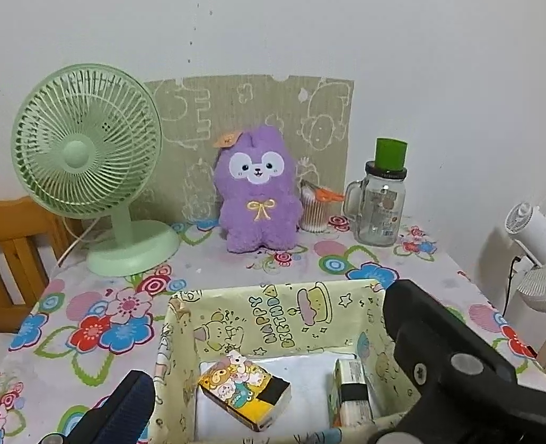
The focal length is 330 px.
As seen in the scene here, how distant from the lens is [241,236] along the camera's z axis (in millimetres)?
520

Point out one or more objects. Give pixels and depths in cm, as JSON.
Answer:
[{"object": "cartoon tissue pack", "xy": [245, 390], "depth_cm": 25.2}]

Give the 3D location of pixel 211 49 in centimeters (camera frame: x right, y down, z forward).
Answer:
(-11.1, -31.4, 52.4)

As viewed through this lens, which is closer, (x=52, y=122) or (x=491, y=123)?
(x=52, y=122)

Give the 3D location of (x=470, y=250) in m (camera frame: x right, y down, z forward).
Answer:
(0.533, 0.058, 0.769)

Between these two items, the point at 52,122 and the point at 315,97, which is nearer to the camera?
the point at 52,122

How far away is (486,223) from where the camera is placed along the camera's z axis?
740mm

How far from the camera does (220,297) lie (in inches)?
10.97

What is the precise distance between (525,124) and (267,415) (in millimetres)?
871

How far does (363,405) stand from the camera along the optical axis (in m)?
0.206

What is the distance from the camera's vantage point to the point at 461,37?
0.536m

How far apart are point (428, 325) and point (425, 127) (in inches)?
25.90

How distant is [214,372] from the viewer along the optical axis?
0.272 meters

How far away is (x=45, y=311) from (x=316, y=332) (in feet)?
1.297

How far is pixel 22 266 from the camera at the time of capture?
1.961 ft

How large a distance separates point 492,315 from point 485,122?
0.480 m

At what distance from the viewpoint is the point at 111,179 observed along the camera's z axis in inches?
15.05

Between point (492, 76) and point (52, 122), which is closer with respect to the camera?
point (52, 122)
